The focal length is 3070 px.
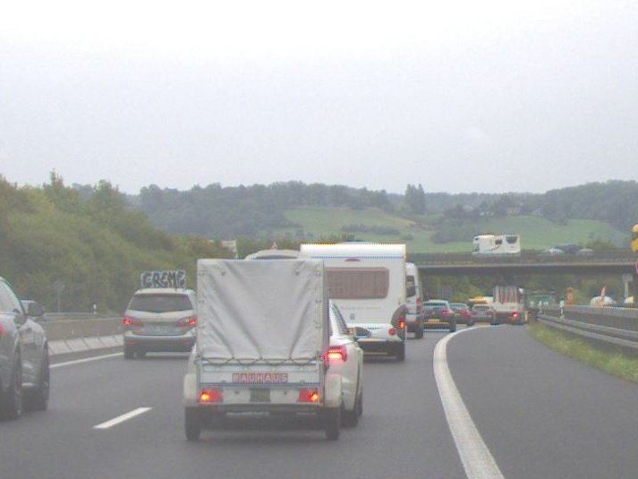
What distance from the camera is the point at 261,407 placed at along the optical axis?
99.6ft

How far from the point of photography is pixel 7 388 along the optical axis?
34227mm

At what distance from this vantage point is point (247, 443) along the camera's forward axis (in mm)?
29433

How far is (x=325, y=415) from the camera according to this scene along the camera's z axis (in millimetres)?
30217

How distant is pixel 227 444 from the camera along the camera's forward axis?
2932 centimetres

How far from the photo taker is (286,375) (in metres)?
29.4

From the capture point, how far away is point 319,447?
96.0ft
